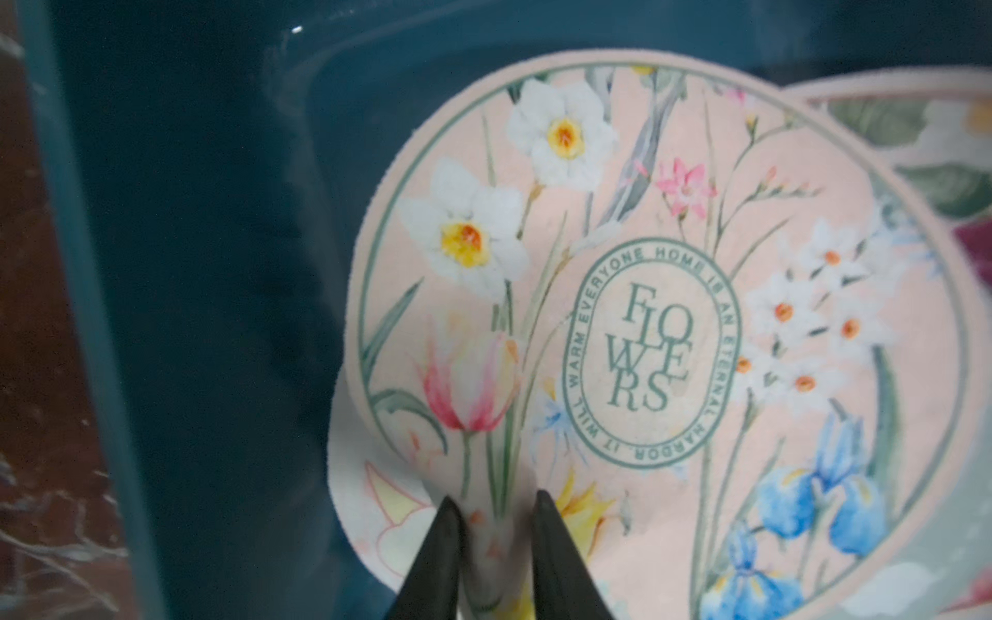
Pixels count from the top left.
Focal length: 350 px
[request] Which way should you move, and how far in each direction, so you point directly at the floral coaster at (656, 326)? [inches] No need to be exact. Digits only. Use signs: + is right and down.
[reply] (2, -1)
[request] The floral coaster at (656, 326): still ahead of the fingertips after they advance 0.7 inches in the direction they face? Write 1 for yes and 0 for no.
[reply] 1
